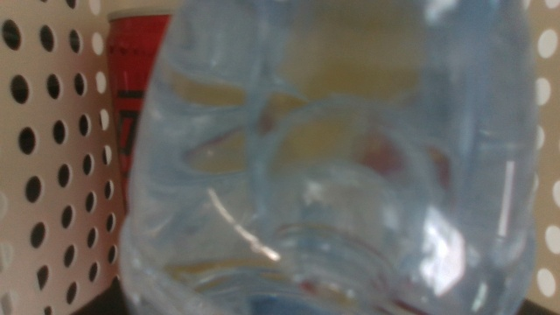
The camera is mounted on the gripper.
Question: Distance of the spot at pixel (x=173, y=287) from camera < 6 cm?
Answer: No

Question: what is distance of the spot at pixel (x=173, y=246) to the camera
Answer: ~10 cm

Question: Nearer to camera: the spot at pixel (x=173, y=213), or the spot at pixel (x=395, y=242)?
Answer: The spot at pixel (x=395, y=242)

